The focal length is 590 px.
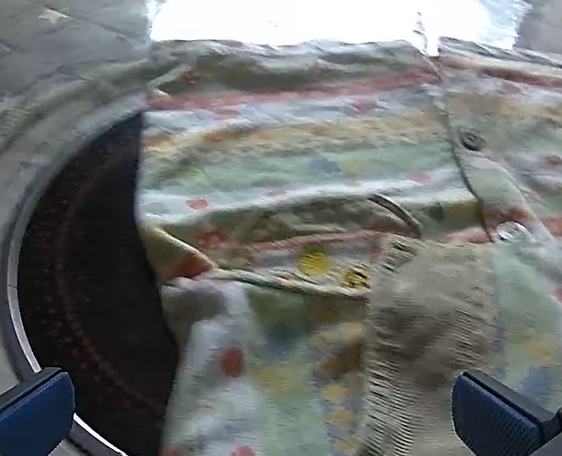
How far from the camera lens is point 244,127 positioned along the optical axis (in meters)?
0.292

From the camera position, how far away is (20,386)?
11.5cm

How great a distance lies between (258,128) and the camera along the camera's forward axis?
29.3 cm

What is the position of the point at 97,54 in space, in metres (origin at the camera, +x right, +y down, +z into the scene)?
(-0.113, -0.109, 0.344)

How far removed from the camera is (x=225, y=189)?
259 mm

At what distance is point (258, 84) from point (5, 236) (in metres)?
0.161

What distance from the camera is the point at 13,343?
19.6cm

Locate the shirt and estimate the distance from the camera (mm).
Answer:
[459, 229], 247 mm

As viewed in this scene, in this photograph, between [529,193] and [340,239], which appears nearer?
[340,239]

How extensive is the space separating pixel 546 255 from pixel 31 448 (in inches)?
7.37

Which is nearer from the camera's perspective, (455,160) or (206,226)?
(206,226)

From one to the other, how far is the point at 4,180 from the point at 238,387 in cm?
16.0

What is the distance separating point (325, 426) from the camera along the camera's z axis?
0.172m

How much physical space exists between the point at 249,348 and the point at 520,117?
21.7 cm

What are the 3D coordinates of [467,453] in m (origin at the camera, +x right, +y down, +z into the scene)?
(0.055, 0.066, 0.158)

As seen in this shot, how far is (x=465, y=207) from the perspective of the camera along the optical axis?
0.255 metres

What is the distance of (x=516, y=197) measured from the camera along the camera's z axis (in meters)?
0.259

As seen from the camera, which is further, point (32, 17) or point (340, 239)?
point (32, 17)
